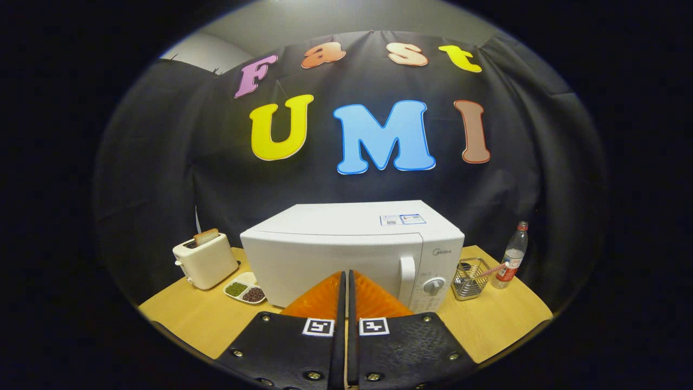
[request] I'd like the distance from the camera to the small divided dish @ <244, 290>. (in inches) No need to be exact. Just the number.
[reply] 15
[request] How much distance separates the camera from the microwave @ <352, 252> in inches? No need to be exact. Just the number.
[reply] 10
[request] farther from camera: pixel <468, 287> than the control knob @ <433, 286>? True or false?
[reply] true
[request] Please report the distance between the lens and the vertical handle @ <407, 276>. (in inches) No need to be exact. Just the number.
[reply] 9
